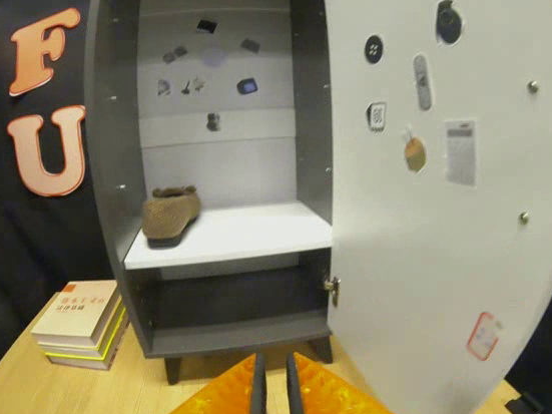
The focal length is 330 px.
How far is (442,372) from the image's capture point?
0.924 feet

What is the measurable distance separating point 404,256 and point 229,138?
0.503m

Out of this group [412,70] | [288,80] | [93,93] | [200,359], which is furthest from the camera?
[288,80]

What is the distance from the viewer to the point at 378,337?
41.0 cm

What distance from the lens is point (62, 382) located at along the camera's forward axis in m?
0.489

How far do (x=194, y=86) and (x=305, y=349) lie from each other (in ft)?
2.288

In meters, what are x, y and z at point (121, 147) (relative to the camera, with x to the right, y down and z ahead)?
(-0.262, -0.118, 0.509)

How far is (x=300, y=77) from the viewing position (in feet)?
2.192

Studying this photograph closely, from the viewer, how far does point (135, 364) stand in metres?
0.581

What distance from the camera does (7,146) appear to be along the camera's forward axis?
27.76 inches

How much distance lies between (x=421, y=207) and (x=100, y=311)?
0.660 metres

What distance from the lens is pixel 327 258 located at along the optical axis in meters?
0.599

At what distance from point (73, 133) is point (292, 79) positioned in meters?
0.585

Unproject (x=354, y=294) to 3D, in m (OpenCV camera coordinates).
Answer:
(0.118, 0.149, 0.468)

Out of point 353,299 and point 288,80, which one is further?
point 288,80

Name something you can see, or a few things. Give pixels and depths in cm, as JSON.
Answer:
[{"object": "wooden table", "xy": [70, 409], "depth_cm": 41.3}, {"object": "white shelf", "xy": [245, 237], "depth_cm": 54.8}, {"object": "brown shoe", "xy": [169, 213], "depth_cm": 49.1}, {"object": "grey shoe cabinet", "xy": [115, 148], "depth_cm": 47.4}]

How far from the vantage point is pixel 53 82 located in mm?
686

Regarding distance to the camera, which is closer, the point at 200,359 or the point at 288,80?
the point at 200,359
